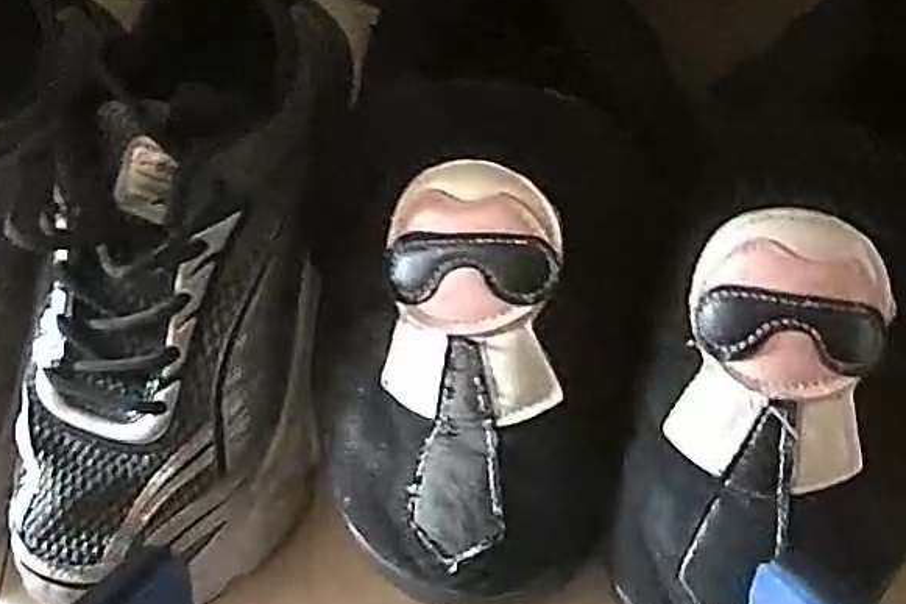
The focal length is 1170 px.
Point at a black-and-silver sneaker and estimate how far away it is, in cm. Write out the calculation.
Pixel: (166, 369)
Endpoints: (51, 268), (314, 295)
Size in the image = √((314 − 51)² + (295 − 268)²) = 264 px
True size ≈ 8.8 cm
Depth = focal length × true size ÷ size in the image = 1170 × 8.8 ÷ 264 = 39.0 cm
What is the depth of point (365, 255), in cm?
35.7
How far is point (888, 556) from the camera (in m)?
0.317
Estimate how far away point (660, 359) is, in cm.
32.3
